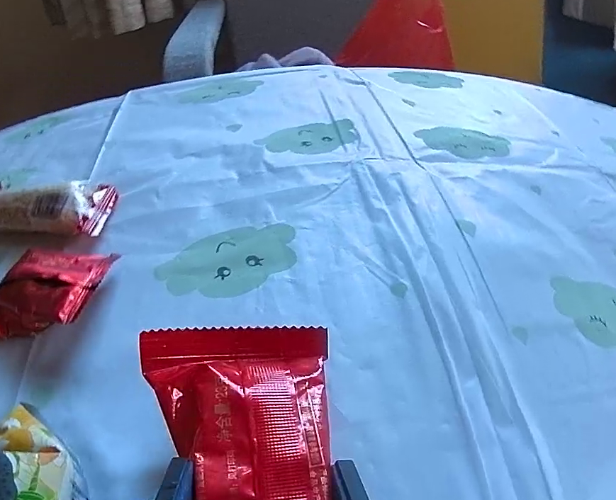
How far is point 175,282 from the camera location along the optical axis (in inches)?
7.54

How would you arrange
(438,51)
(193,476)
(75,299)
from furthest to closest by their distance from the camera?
(438,51)
(75,299)
(193,476)

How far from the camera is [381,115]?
31.0 centimetres

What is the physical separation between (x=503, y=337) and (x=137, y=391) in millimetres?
148

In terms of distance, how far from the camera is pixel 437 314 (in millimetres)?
174

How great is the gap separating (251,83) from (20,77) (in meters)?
1.230

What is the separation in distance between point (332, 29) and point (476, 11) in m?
0.353

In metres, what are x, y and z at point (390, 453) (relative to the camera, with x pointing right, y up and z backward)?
(0.028, -0.065, -0.129)

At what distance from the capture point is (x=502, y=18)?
884 mm

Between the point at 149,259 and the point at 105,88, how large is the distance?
1255 millimetres

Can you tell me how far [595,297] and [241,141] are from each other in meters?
0.229

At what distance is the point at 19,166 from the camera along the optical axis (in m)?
0.302

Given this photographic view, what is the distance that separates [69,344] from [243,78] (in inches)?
11.46

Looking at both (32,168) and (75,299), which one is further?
(32,168)

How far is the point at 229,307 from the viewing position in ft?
0.588

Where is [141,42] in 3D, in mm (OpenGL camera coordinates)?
(-457, 644, -1127)

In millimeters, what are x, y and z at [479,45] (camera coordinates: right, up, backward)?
(419, 521, -930)

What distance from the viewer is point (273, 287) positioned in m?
0.187

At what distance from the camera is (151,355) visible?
4.75 inches

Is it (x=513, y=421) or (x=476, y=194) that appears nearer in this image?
(x=513, y=421)

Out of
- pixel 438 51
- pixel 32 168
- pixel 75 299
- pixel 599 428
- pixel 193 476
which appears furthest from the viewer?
pixel 438 51

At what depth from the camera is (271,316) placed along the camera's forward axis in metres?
0.175
